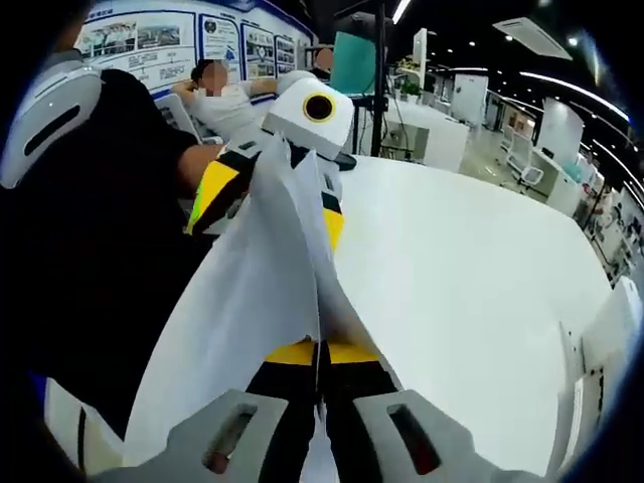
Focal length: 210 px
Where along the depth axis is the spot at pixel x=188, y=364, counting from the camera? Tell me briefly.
About 158 mm from the camera.
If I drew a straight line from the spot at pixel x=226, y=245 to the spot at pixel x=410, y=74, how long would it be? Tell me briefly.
About 3368 mm apart.
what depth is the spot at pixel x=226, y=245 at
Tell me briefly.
That's 282 mm.
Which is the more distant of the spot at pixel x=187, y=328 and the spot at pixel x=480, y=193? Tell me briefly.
The spot at pixel x=480, y=193 sits farther back.
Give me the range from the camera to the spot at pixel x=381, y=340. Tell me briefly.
It's 186 mm away.
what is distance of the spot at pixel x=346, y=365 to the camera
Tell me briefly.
Depth: 75 mm.
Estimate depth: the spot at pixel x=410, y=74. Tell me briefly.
2110 mm, roughly.
